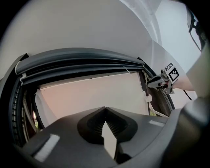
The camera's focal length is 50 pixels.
Camera-to-pixel [63, 107] range? Round it. 16 cm
What's the range from the camera to pixel [83, 77]? Round it. 21 cm
Straight-line distance, pixel [121, 61] to pixel [140, 63]? Round it. 29 cm
Straight-line distance, pixel [63, 107] to pixel [83, 77]? Round it. 15 cm
What's the depth of pixel [140, 63] in this frame? Round it. 37 cm
Camera-to-pixel [128, 103] range? Round it. 34 cm
how far is it pixel [128, 103] to pixel [130, 102]
Round it. 3 cm
For this image, determine the depth of pixel [72, 79]. Round it. 18 cm
